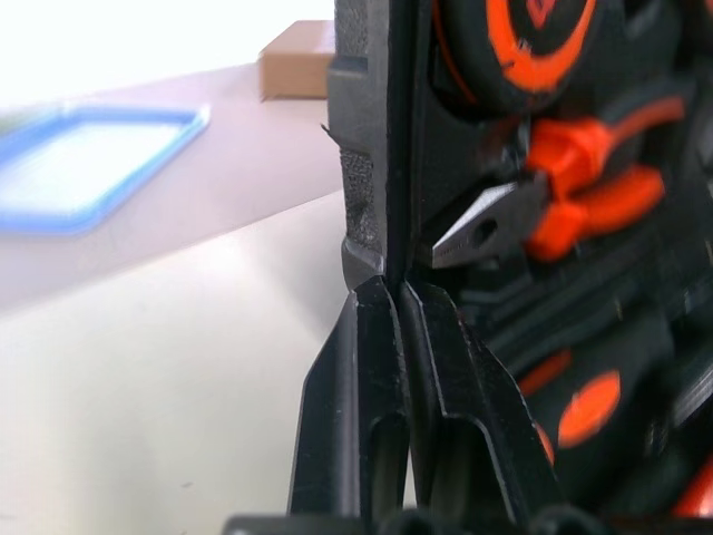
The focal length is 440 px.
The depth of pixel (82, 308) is 16.5 centimeters.
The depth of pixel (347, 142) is 9.1 centimeters.
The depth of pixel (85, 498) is 11.1 centimeters.
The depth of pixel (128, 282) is 17.7 centimeters.
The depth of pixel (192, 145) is 27.6 centimeters.
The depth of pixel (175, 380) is 14.2 centimeters.
